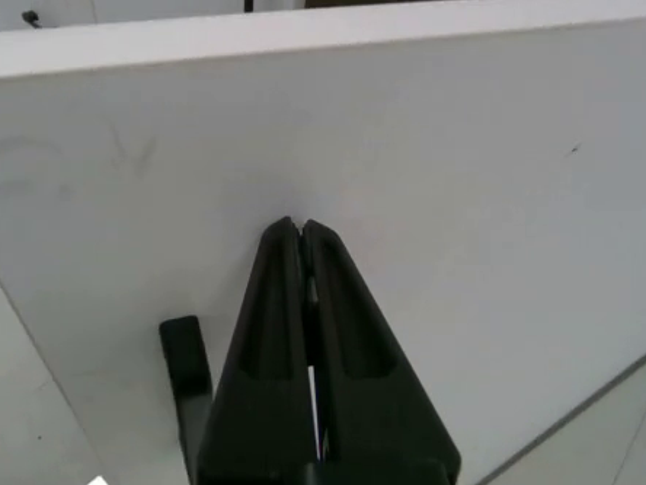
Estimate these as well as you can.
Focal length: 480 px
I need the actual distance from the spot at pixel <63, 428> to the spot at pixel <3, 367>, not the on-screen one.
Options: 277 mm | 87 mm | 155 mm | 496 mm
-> 155 mm
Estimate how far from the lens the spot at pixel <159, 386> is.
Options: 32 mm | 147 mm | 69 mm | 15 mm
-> 147 mm
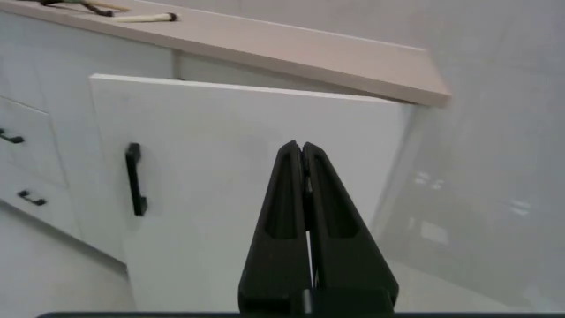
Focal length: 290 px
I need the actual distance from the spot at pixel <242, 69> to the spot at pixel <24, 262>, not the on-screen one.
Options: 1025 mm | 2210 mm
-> 1025 mm
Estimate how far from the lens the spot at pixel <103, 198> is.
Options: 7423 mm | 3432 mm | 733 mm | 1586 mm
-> 733 mm
